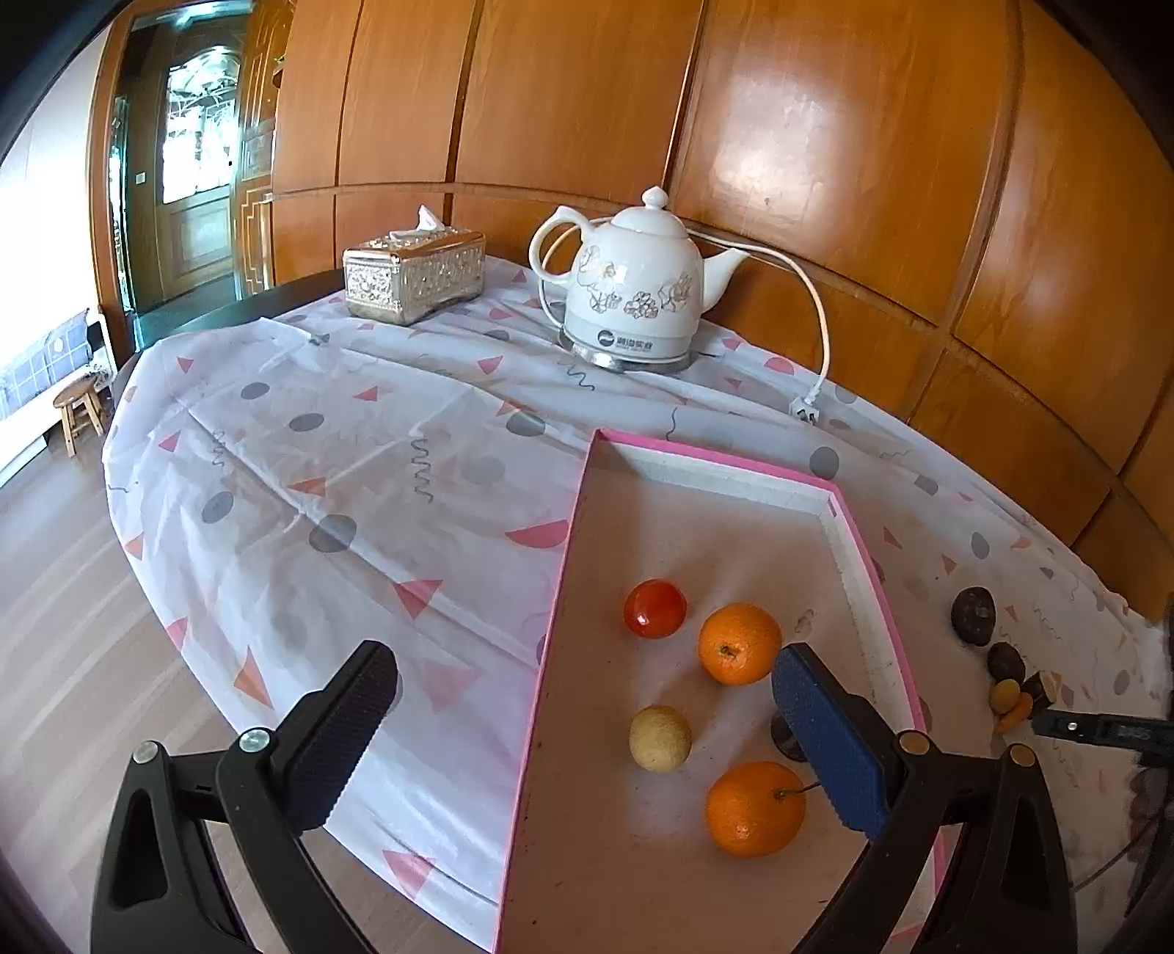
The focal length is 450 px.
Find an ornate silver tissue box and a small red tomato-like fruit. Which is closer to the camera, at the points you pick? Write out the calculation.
Ornate silver tissue box: pixel (414, 274), depth ≈ 45.4 cm
Small red tomato-like fruit: pixel (654, 609), depth ≈ 20.5 cm
Compare the depths: 20.5 < 45.4
Closer: small red tomato-like fruit
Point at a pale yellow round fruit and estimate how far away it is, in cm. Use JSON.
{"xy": [658, 739], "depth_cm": 15.7}
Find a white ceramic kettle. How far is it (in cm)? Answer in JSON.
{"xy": [634, 288], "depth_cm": 39.9}
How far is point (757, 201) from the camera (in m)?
0.420
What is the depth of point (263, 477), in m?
0.258
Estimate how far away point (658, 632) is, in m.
0.206
